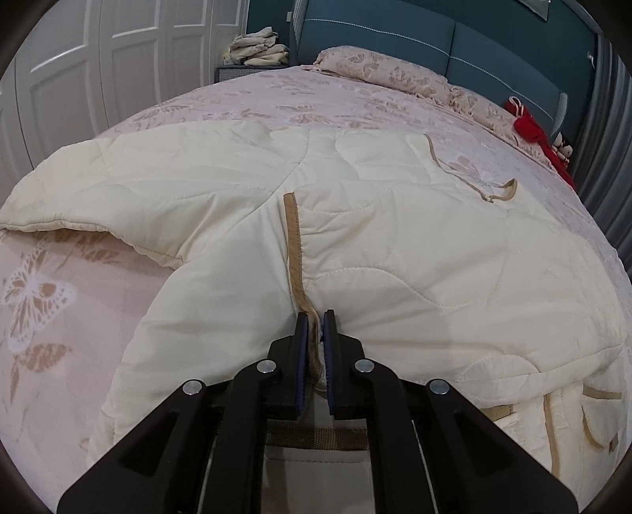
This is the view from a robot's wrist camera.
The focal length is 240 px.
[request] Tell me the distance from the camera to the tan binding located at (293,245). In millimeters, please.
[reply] 128
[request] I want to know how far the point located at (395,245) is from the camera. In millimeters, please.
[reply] 136
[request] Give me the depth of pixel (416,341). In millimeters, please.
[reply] 121
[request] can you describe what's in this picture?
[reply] a black two-fingered gripper is reaching down to a cream quilted item with tan trim, spread out on a bed with pink patterned bedding and a blue headboard.
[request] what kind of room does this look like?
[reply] a bedroom
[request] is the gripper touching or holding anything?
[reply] its fingertips are at the tan edging of the cream quilted fabric, but it's not clear whether they're gripping it.
